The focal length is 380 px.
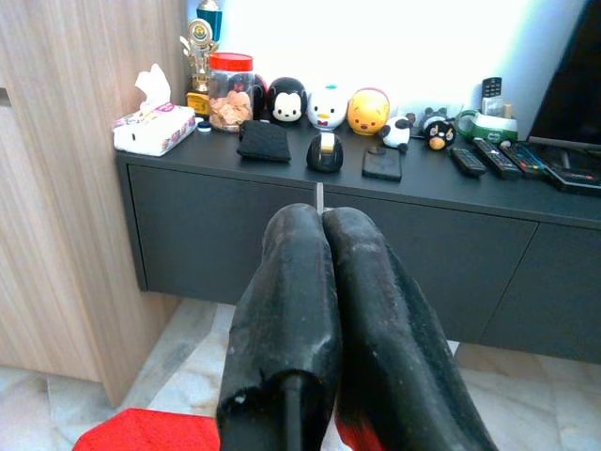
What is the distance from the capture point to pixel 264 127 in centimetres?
82.3

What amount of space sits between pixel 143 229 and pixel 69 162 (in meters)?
0.225

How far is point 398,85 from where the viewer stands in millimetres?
961

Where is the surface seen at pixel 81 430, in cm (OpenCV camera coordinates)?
(-46.1, 45.7, 80.8)

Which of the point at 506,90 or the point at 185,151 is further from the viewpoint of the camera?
the point at 506,90

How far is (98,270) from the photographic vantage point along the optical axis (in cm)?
71.1

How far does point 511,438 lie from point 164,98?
42.48 inches

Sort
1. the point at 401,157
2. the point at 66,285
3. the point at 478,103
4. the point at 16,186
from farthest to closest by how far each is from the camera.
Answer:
1. the point at 478,103
2. the point at 401,157
3. the point at 66,285
4. the point at 16,186

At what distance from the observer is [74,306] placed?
691mm

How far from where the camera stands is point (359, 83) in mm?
971

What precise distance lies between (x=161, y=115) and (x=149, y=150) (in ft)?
0.269

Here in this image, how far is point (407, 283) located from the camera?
0.212 ft

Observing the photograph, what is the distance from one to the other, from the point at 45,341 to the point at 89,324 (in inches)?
5.33

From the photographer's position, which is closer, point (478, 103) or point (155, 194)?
point (155, 194)

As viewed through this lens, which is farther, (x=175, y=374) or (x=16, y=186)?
(x=175, y=374)

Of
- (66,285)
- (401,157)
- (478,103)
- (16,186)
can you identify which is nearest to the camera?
(16,186)

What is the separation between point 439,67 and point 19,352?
1148mm

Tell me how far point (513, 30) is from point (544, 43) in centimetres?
8.1

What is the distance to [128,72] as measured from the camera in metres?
0.720

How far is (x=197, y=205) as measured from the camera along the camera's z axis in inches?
29.28

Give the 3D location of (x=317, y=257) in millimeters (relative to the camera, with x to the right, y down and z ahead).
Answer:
(4, 7, 66)

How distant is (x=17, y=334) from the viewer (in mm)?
763

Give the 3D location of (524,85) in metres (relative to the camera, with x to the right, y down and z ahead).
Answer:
(0.561, -0.326, 0.926)
